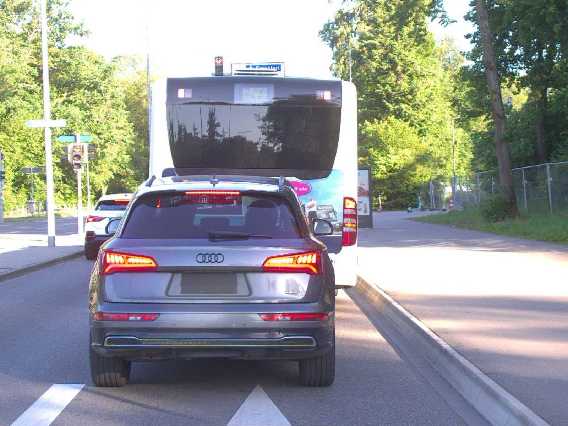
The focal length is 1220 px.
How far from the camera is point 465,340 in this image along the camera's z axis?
11.1 meters

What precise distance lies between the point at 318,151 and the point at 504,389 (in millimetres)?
6472

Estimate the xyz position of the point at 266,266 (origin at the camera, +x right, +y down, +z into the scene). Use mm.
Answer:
(-124, 379, 8705)

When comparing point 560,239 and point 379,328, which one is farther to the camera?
point 560,239

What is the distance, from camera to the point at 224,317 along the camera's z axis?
8.62 m

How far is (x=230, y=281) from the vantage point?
344 inches

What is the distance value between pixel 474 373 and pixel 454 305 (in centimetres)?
496

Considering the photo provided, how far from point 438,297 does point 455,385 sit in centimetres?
565

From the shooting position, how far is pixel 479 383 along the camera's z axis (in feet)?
29.6

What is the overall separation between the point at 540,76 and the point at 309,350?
135 ft

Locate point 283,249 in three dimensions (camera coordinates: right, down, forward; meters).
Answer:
(-0.01, 0.26, 8.77)

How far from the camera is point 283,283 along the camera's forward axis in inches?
344

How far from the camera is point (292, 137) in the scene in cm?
1446

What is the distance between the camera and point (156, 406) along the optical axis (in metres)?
8.70

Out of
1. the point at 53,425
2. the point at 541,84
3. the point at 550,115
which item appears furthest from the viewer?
the point at 550,115

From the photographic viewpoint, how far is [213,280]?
8.72 m

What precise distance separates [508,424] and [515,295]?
769 centimetres

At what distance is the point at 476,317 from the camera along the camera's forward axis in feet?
42.5

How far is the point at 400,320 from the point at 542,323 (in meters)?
2.39

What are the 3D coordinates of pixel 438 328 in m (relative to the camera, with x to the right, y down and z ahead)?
(1.53, 1.13, 12.05)

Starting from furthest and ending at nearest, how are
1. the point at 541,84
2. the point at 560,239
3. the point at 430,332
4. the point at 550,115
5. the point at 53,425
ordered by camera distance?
the point at 550,115, the point at 541,84, the point at 560,239, the point at 430,332, the point at 53,425

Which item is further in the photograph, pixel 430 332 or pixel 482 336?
pixel 430 332
